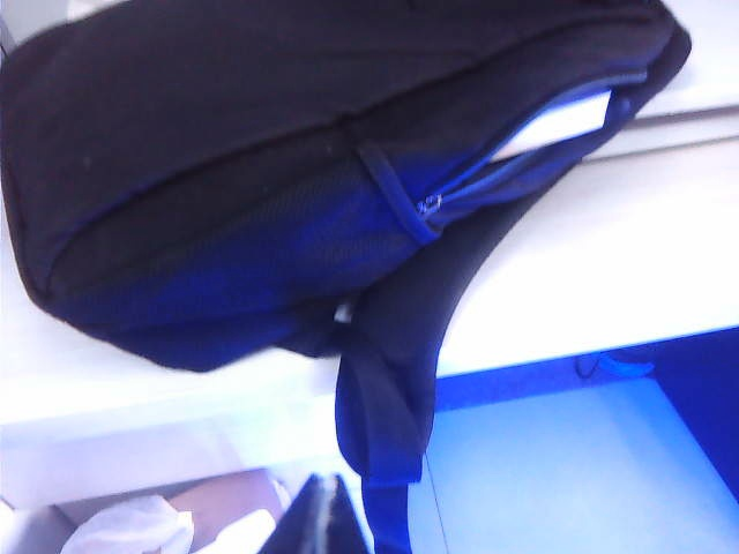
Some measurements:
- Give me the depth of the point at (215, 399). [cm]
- It's 28 cm away.
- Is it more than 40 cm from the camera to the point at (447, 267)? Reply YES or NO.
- NO
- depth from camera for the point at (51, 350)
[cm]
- I'd say 30 cm.
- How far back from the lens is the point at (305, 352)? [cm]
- I'd estimate 29 cm.
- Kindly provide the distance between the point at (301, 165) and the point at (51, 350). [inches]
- About 7 in.
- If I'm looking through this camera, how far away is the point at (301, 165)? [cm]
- The point at (301, 165) sits about 27 cm away.
